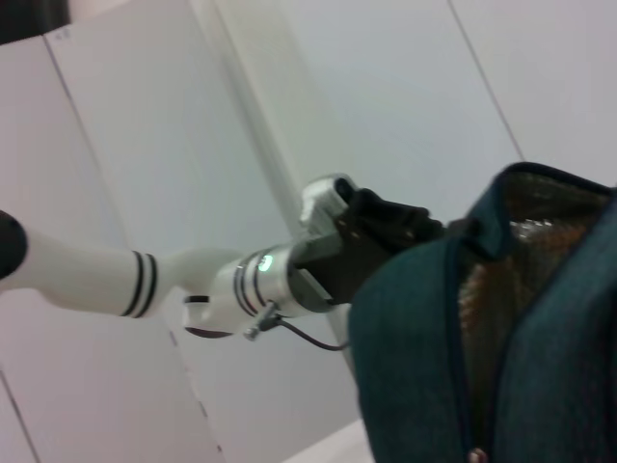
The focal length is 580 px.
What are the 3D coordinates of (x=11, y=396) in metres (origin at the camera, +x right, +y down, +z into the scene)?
(-0.718, 0.385, 1.391)

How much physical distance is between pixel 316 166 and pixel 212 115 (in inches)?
15.93

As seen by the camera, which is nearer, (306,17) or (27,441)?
(306,17)

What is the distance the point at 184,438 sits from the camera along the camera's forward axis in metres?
1.469

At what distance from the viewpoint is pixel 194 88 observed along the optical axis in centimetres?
148.1

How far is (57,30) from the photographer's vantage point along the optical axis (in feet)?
4.835

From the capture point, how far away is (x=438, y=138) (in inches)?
32.76

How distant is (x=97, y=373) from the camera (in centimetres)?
144.2

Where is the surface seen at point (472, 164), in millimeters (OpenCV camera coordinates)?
(212, -94, 789)

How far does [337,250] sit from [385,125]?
0.624m

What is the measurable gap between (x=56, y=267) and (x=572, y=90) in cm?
52.4

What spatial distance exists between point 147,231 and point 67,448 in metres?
0.544

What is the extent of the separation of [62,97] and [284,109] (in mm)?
612

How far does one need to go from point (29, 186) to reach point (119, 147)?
0.761 feet

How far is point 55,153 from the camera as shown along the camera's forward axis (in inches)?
57.34

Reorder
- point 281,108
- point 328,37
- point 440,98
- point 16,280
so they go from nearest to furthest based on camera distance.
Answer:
point 16,280 < point 440,98 < point 328,37 < point 281,108

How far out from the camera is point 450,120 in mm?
794

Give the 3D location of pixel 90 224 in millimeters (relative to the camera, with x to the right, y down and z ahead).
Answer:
(-559, -24, 1460)

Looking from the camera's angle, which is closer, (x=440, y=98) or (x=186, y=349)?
(x=440, y=98)

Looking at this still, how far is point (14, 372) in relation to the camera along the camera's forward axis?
1.387 metres

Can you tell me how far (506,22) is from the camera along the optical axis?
655mm

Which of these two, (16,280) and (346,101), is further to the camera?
(346,101)

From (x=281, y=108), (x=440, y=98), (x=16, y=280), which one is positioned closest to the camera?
(x=16, y=280)
